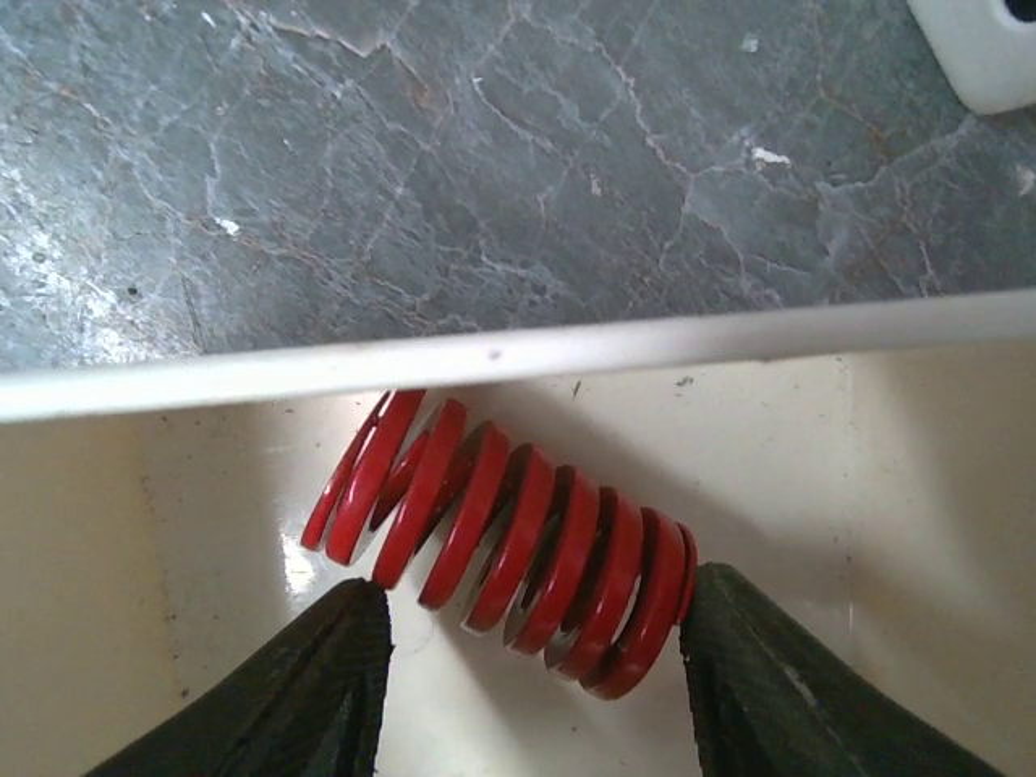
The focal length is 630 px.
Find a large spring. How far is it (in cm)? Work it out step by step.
Location: (588, 573)
Edges: (344, 455), (675, 624)
Size in pixels = √((675 - 344)² + (624 - 455)²) = 372 px
Physical size ≈ 5.5 cm
Distance from the camera = focal length · physical size / size in pixels = 630 · 5.5 / 372 = 9.3 cm
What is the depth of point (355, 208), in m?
0.108
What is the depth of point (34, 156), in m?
0.105
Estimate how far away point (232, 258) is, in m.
0.108
